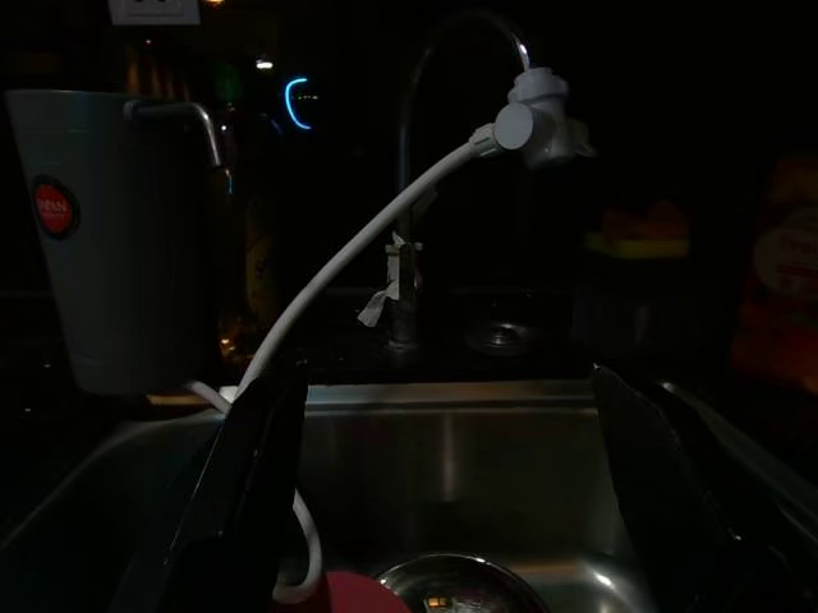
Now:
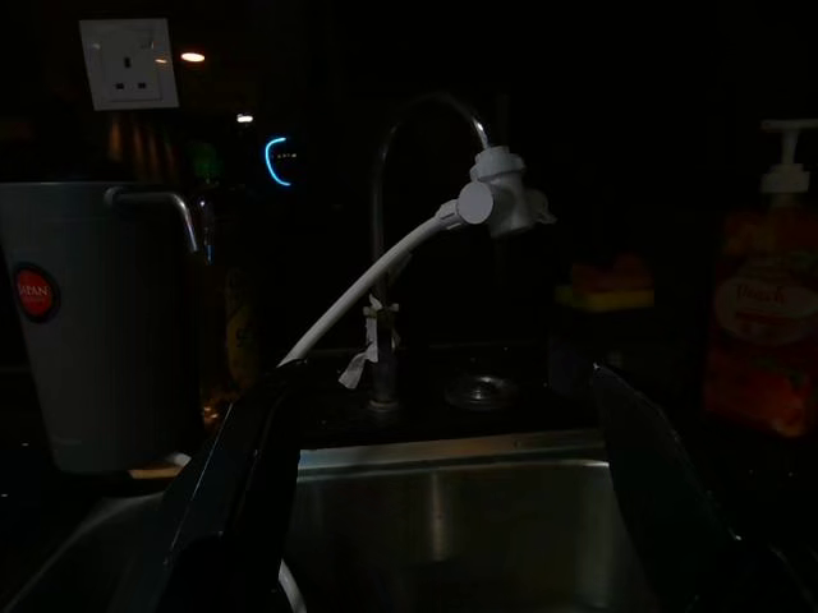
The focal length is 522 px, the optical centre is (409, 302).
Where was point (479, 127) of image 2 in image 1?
[521, 46]
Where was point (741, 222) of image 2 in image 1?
[793, 169]
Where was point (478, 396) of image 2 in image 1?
[498, 341]
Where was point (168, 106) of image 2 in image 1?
[188, 23]
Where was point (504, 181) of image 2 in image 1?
[545, 105]
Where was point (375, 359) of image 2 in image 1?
[396, 297]
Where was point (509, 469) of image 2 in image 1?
[527, 414]
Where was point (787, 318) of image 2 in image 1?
out of view
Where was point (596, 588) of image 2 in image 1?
[606, 535]
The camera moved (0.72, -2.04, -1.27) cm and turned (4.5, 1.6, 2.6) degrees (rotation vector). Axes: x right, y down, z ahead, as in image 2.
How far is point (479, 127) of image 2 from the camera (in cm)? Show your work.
Match in image 1: (521, 46)
Lens distortion: small
With the camera's turn undone = (521, 46) rotated by (-4.5, -1.6, -2.6) degrees = (492, 92)
Parallax in y = 92 − 127 = -35 px
Pixels from centre = 92 − 302 = -210 px
Depth = (focal length × move down − pixels from centre × move ahead) / parallax = (522 × (-2.04) − (-210) × (-1.27)) / (-35) = (-1064.88 − 266.7) / (-35) = -1331.58 / (-35) = 38.0 cm
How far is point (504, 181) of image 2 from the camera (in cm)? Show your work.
Match in image 1: (545, 105)
Lens distortion: small
With the camera's turn undone = (545, 105) rotated by (-4.5, -1.6, -2.6) degrees = (518, 146)
Parallax in y = 146 − 181 = -35 px
Pixels from centre = 146 − 302 = -156 px
Depth = (focal length × move down − pixels from centre × move ahead) / parallax = (522 × (-2.04) − (-156) × (-1.27)) / (-35) = (-1064.88 − 198.12) / (-35) = -1263 / (-35) = 36.1 cm
